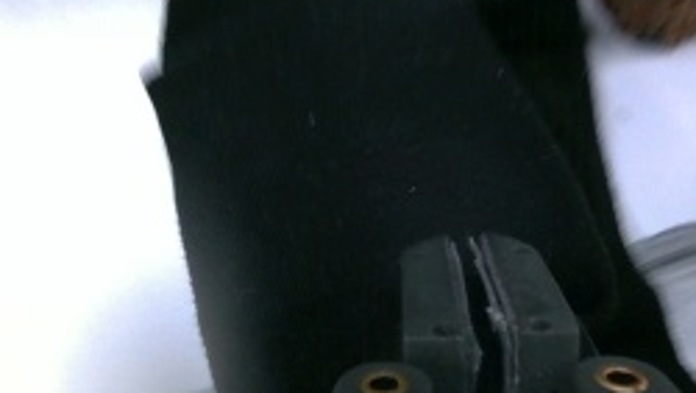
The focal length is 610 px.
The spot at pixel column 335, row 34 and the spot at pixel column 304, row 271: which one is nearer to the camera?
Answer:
The spot at pixel column 304, row 271
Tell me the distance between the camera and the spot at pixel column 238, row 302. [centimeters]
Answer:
About 13 cm
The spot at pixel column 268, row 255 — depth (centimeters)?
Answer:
About 13 cm
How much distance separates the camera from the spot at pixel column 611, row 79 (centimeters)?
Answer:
About 16 cm
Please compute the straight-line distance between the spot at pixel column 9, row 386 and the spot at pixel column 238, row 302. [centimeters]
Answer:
About 7 cm
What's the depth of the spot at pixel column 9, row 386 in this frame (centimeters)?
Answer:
About 15 cm
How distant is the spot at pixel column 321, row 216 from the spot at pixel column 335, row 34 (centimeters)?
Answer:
About 6 cm
